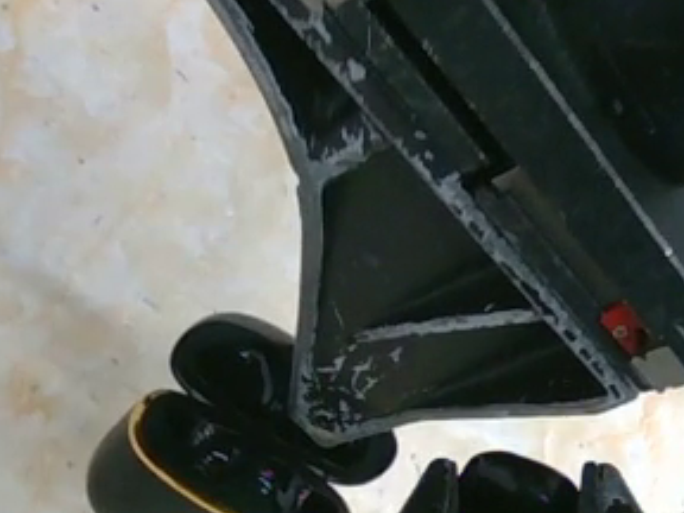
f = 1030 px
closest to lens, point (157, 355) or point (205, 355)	point (205, 355)
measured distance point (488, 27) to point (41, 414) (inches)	7.3
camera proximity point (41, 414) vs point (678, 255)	point (678, 255)
